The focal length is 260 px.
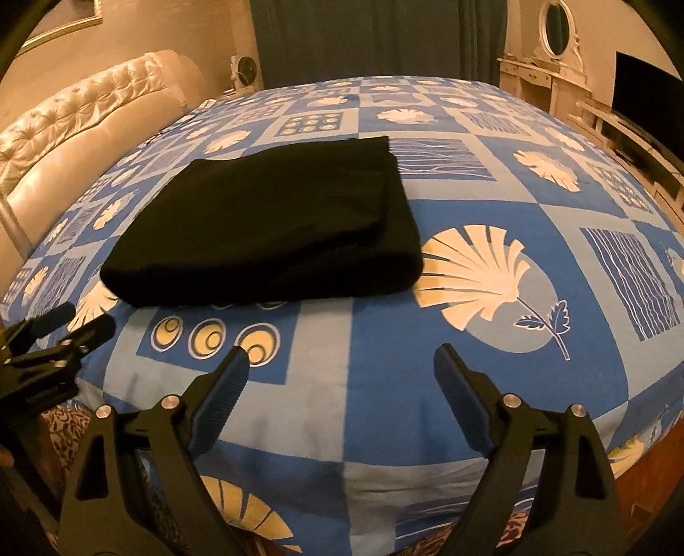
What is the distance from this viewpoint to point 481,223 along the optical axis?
24.0cm

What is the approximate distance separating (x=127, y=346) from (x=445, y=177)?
407 millimetres

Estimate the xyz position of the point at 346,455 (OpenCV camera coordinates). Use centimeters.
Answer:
(0.2, 9.9, 12.3)

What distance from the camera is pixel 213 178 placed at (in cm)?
24.9

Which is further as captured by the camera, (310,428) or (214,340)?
(214,340)

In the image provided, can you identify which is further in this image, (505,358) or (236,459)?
(505,358)

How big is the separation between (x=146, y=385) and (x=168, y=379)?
2.4cm

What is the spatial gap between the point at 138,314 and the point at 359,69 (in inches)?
120.47

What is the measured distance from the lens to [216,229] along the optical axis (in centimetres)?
20.1

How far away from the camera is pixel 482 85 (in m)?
1.05

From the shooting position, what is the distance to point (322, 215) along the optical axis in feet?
0.63

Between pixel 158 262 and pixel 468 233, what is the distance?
0.925 ft

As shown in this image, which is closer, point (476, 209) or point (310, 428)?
point (310, 428)

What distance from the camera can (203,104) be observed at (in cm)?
124.5

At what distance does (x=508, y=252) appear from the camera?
8.28 inches

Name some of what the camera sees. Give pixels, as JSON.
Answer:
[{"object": "cream tufted headboard", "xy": [86, 124]}, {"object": "dark TV screen", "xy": [650, 99]}, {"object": "oval mirror", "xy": [551, 56]}]

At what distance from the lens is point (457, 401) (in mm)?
85

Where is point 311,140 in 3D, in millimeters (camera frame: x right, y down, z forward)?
(-60, -260, 452)
